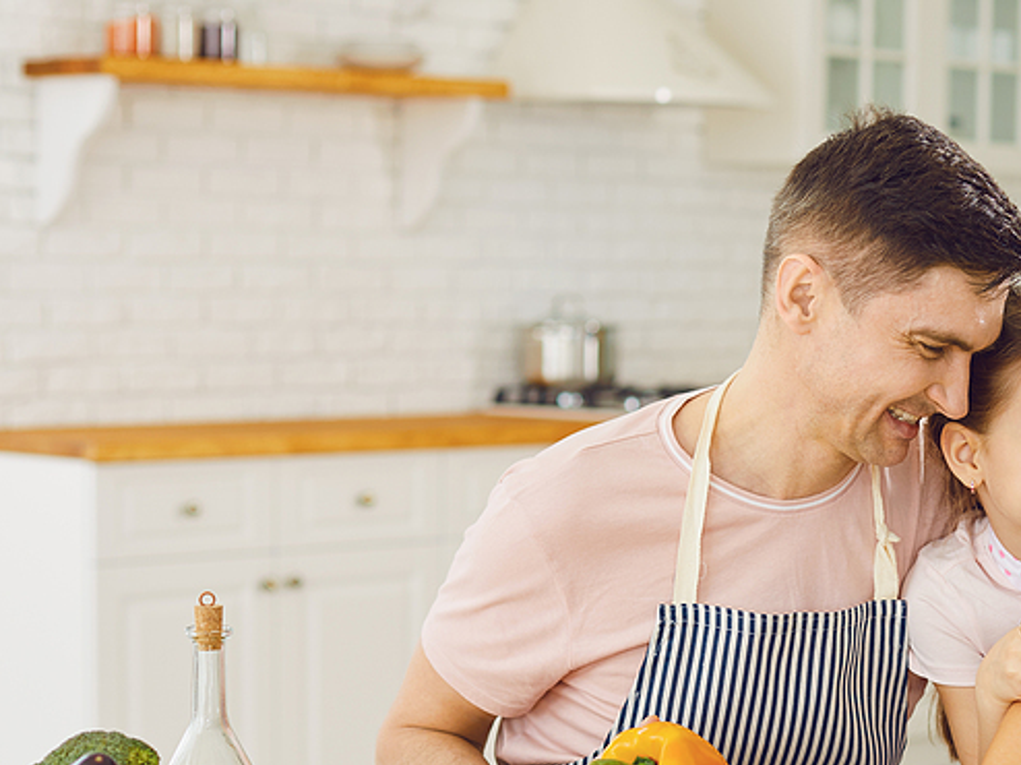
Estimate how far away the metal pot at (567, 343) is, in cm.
561.7
